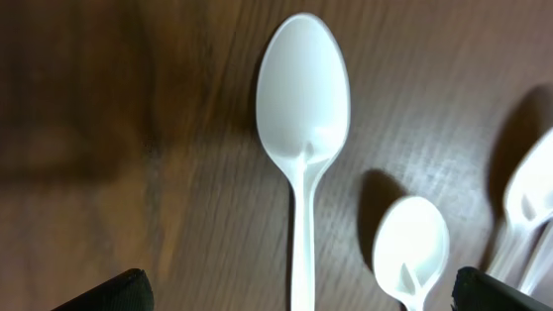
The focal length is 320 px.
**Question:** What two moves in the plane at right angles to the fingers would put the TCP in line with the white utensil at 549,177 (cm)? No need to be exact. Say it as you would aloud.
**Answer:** thirteen centimetres right, zero centimetres up

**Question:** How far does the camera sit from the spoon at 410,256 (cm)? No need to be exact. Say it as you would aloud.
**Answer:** sixteen centimetres

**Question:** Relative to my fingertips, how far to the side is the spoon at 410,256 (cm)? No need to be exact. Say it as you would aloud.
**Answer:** six centimetres right

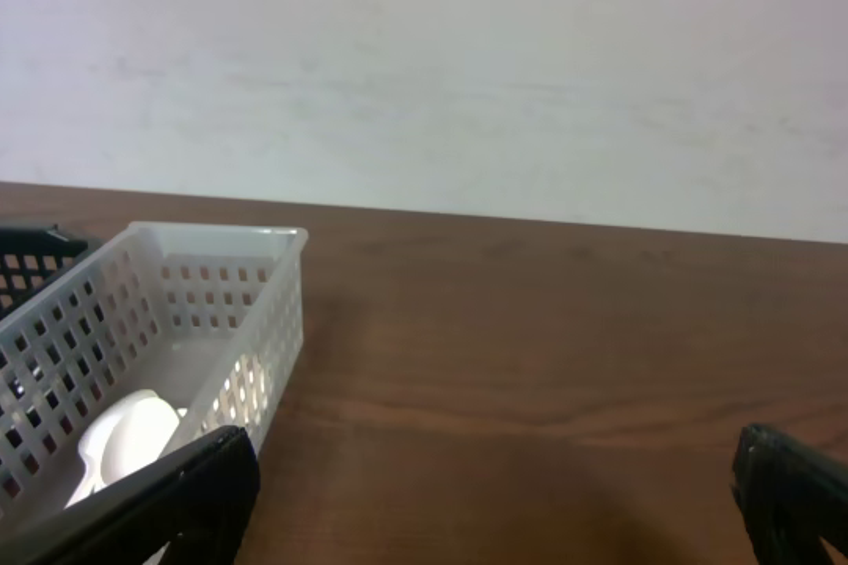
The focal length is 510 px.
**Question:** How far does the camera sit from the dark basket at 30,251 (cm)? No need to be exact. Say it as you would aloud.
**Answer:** thirty-three centimetres

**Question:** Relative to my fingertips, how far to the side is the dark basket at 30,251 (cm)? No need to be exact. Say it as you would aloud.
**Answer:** thirty centimetres left

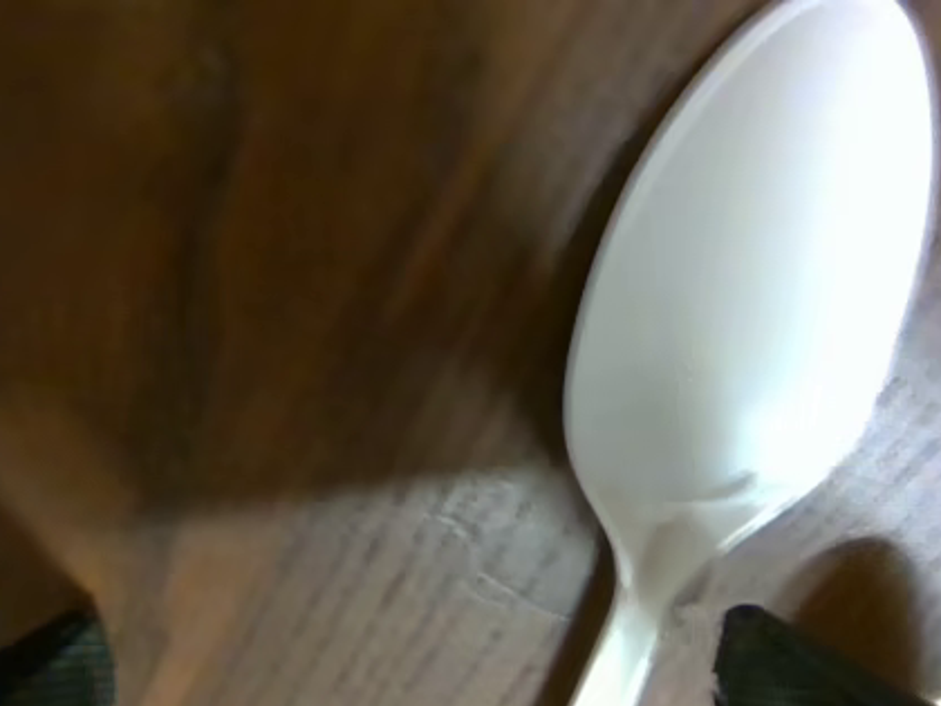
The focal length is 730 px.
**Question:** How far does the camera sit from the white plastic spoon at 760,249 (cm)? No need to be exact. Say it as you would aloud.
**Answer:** seven centimetres

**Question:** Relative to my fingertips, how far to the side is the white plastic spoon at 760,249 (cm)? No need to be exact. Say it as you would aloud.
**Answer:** four centimetres right

